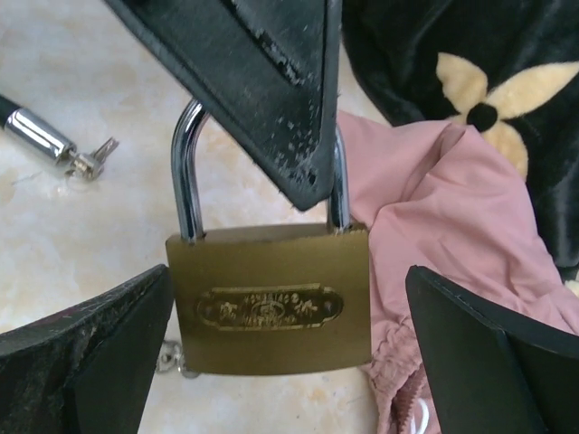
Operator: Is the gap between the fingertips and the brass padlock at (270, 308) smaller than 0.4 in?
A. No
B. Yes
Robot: A
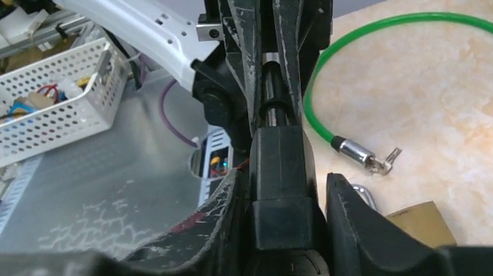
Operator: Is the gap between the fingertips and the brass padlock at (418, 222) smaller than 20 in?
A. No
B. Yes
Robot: B
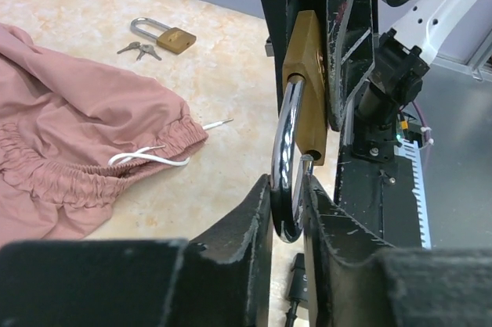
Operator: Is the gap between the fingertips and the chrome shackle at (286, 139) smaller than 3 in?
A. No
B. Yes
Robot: B
